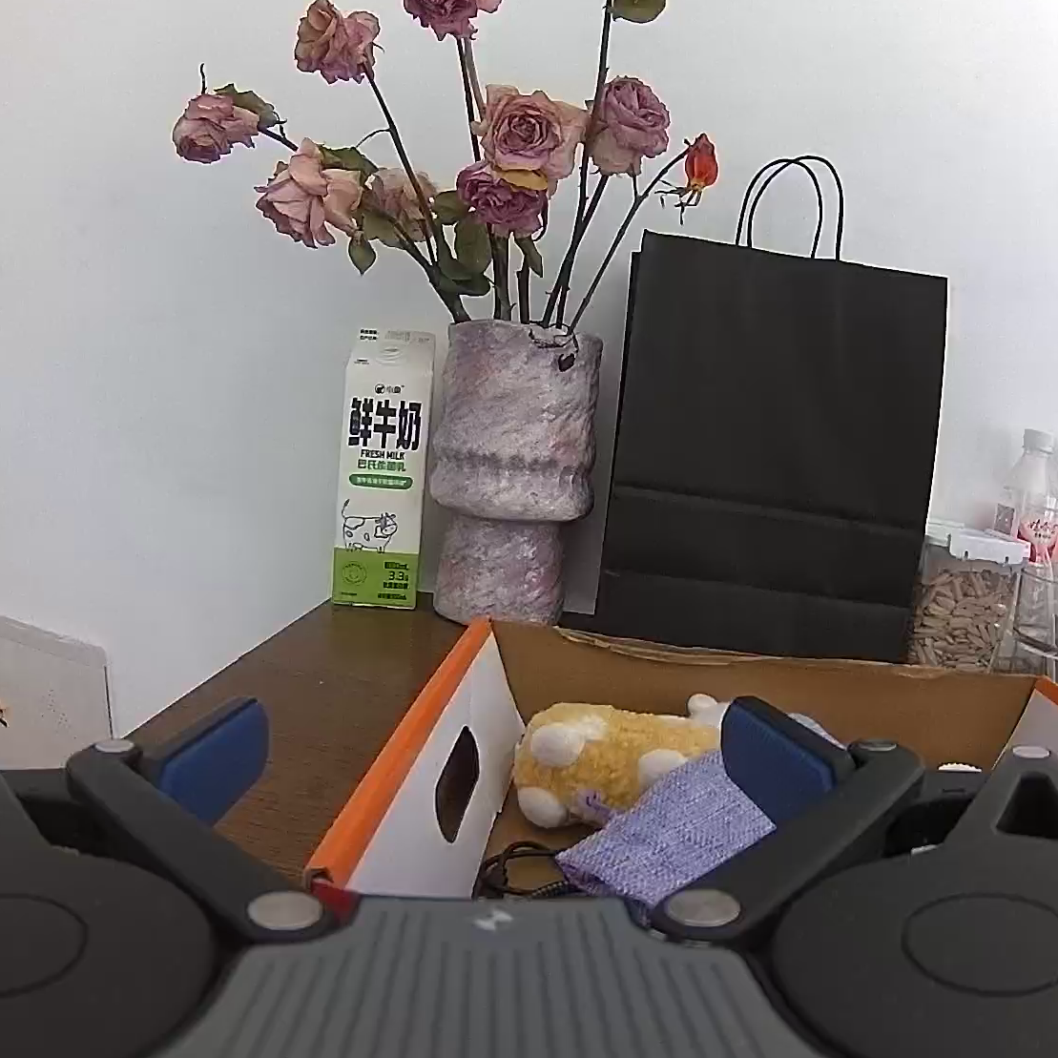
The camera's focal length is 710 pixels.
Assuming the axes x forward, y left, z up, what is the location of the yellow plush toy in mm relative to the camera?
280, -36, -98
